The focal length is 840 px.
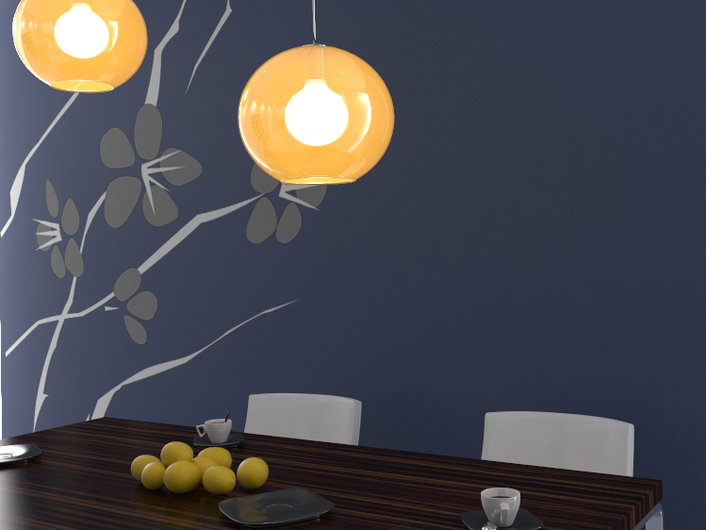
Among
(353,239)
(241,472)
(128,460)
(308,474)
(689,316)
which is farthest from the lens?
(353,239)

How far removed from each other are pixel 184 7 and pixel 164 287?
1.44 m

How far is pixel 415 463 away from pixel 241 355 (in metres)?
1.93

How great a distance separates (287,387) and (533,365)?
1.23 metres

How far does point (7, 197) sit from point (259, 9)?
2164 mm

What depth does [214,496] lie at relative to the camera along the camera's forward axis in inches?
81.2

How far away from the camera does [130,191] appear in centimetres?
452

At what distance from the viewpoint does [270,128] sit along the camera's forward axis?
1779 mm

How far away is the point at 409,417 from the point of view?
357 centimetres

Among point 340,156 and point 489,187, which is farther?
point 489,187

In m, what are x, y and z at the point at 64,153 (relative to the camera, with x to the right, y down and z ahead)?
(-1.65, -0.64, 4.83)

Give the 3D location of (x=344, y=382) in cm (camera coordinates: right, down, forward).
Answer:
(-4, 52, 376)

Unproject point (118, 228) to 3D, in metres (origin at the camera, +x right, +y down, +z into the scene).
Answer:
(-1.27, -0.20, 4.59)

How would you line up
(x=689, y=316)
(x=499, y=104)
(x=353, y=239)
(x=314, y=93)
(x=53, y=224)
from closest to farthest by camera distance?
(x=314, y=93) < (x=689, y=316) < (x=499, y=104) < (x=353, y=239) < (x=53, y=224)

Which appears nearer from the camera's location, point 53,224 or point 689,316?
point 689,316

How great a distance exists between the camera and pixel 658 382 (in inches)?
117

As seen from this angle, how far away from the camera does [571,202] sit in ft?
10.3

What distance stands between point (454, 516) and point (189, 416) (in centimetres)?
270

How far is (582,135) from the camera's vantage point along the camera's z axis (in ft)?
10.2

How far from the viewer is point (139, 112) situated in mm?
4478

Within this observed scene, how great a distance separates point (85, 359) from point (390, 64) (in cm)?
246

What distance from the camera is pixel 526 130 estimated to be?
324cm

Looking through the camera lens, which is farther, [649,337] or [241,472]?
[649,337]
